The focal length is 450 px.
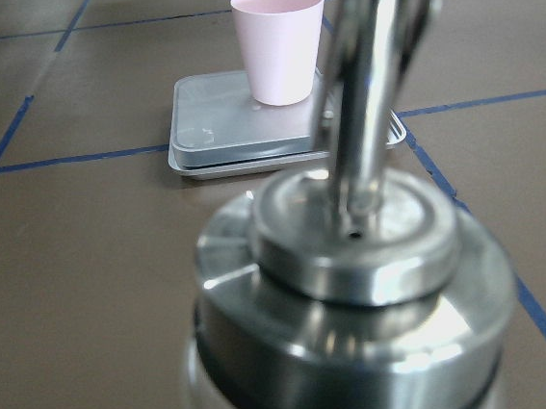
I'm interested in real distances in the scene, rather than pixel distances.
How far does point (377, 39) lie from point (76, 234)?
0.958 feet

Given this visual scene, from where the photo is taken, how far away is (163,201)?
14.56 inches

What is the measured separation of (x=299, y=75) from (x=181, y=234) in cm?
16.7

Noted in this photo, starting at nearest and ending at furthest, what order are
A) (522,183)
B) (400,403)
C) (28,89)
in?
(400,403) → (522,183) → (28,89)

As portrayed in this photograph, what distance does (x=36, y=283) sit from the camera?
1.019 feet

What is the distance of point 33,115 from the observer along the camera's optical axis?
0.508 m

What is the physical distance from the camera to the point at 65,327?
0.919 ft

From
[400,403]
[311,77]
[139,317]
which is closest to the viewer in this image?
[400,403]

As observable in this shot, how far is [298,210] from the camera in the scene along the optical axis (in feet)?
0.563

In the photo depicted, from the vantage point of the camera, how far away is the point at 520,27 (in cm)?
59.9

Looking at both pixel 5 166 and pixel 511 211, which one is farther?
pixel 5 166

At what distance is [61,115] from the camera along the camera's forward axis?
0.505 metres

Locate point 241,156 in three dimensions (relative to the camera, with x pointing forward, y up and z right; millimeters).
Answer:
(363, 39, -26)

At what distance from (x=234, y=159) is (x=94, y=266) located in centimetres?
13.4

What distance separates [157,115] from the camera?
48.6cm

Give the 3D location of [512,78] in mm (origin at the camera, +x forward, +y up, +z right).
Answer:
(491, 139, 263)

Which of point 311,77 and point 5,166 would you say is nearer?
point 311,77

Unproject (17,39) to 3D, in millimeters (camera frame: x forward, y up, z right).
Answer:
(714, 264, -408)

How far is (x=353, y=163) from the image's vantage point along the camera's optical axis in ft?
0.513

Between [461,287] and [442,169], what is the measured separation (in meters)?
0.184

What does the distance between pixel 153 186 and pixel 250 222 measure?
0.776ft

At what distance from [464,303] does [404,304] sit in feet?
0.208

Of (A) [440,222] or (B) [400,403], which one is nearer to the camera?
(B) [400,403]
